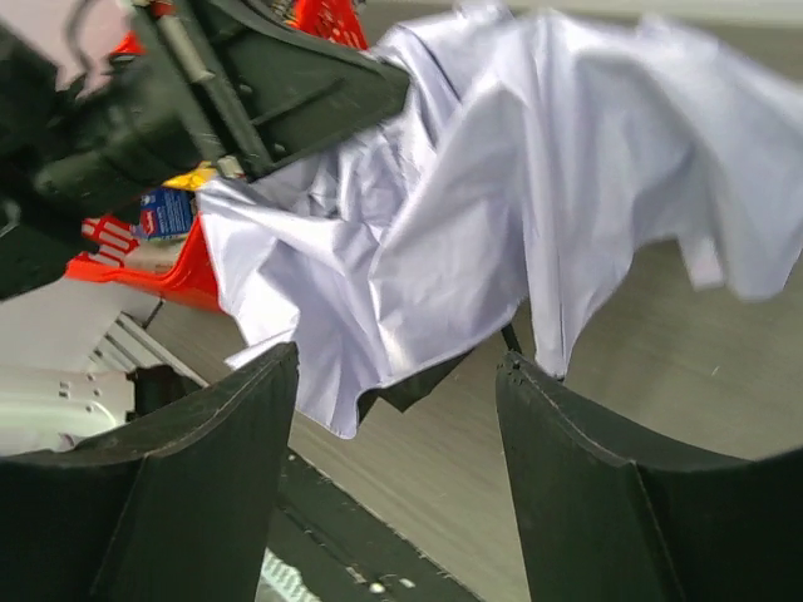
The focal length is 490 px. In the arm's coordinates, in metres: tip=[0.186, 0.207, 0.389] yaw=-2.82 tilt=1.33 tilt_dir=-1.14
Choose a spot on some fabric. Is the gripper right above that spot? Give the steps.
Fabric: at (399, 247)
Going straight down, the gripper lands at: (566, 472)
Error right in the image ~ -0.014 m
Error up in the image ~ 0.060 m
Image right, in the arm's axes = (cos(yaw), sin(yaw)) = (cos(-2.82), sin(-2.82)) = (-0.949, -0.316)
Image up, in the arm's axes = (-sin(yaw), cos(yaw)) = (0.316, -0.949)
Move = error right * image right + error up * image up = -0.014 * (-0.949, -0.316) + 0.060 * (0.316, -0.949) = (0.032, -0.053) m
New position = tip + move = (0.186, 0.207) + (0.032, -0.053) = (0.218, 0.154) m
Distance to move = sqrt(0.032**2 + (-0.053)**2) = 0.062 m
Lined up (within 0.02 m)? 0.062 >= 0.02, so no
